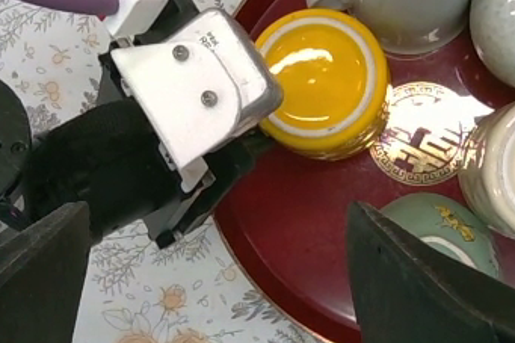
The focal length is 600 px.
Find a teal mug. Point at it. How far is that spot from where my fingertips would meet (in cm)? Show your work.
Where the fingertips would meet: at (215, 216), depth ≈ 14.9 cm
Teal mug: at (437, 219), depth ≈ 35.3 cm
Forward = object depth - fingertip depth = 35.3 - 14.9 = 20.4 cm
Right of the fingertips ≈ 13.0 cm
Down from the fingertips ≈ 2.9 cm
Total distance = √(forward² + right² + down²) = √(20.4² + 13.0² + 2.9²) = 24.4 cm
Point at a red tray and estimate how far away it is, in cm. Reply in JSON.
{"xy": [283, 216], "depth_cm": 42.2}
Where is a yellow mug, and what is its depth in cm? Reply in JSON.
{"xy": [326, 58], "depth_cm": 33.6}
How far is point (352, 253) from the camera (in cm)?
14.1
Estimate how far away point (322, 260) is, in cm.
41.2
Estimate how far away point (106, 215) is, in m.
0.275
